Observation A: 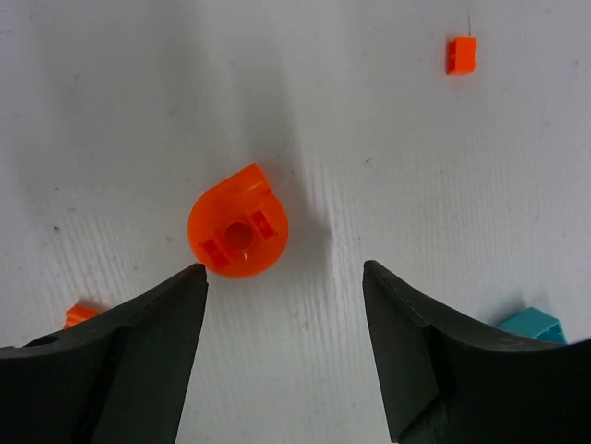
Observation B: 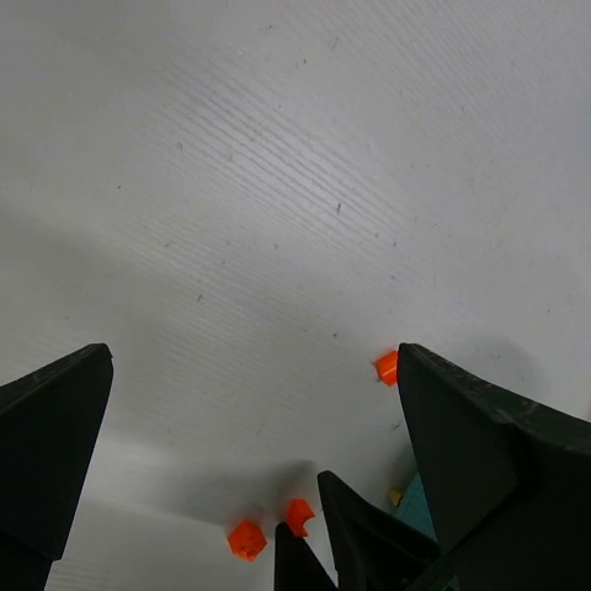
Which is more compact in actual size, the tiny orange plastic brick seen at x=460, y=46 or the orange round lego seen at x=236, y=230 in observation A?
tiny orange plastic brick
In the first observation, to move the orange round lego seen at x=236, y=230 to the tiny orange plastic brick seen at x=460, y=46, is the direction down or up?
up
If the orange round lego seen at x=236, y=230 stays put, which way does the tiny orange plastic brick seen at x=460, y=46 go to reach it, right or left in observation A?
left
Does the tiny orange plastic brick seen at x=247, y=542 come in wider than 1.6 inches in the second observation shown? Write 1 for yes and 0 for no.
0
